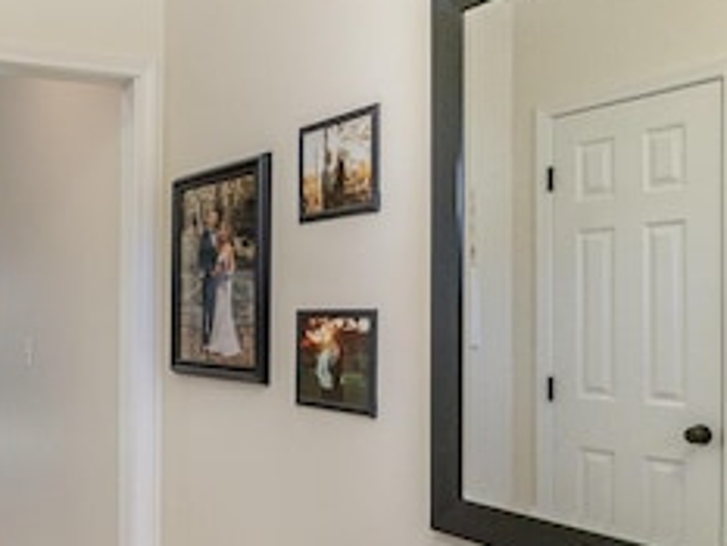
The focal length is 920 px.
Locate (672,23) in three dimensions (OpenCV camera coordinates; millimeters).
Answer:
(439, -371, 1512)

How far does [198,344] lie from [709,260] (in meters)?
1.57

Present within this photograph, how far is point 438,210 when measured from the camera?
1.86m

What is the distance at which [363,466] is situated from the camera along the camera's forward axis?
2.07 meters

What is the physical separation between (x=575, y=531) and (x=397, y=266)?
0.65m

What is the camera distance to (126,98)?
9.75 ft

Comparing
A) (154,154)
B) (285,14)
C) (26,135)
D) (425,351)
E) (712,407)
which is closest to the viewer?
(712,407)

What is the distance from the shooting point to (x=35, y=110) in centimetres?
389

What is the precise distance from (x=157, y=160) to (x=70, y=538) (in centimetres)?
161

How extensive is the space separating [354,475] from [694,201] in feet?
3.20

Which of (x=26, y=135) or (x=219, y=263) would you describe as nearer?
(x=219, y=263)

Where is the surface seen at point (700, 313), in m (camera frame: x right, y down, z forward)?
(0.46, 0.06, 1.46)

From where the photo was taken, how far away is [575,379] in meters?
1.64

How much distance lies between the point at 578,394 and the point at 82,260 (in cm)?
231

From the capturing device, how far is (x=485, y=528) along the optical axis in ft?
5.73

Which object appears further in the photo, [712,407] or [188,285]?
[188,285]

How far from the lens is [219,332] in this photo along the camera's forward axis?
2.56 meters

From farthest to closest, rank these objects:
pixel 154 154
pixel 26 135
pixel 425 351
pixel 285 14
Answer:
pixel 26 135
pixel 154 154
pixel 285 14
pixel 425 351

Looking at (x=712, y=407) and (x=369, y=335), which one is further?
(x=369, y=335)

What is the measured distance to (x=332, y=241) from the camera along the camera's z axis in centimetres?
219

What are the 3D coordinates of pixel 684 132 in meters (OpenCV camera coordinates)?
(0.45, -0.20, 1.49)

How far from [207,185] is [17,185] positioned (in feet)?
6.27

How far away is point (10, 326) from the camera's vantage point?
162 inches
